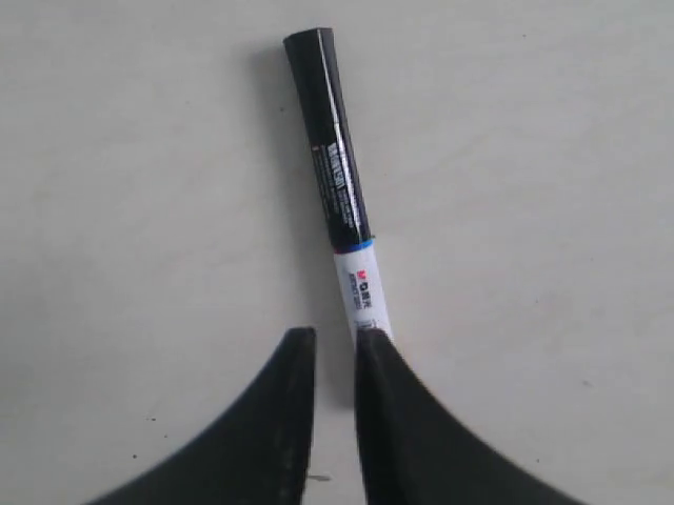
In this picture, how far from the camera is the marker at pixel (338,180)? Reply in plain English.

I'd estimate 0.182 metres.

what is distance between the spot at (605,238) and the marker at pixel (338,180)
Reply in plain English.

approx 0.101 metres

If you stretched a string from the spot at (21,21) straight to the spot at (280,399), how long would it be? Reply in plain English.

I'd say 0.176 metres.

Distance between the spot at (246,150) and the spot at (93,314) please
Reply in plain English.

Looks like 0.092 metres.

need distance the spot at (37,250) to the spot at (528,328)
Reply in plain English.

0.194 metres

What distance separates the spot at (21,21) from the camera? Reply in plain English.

I'd estimate 0.186 metres.

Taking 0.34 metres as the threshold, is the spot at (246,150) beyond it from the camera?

nope

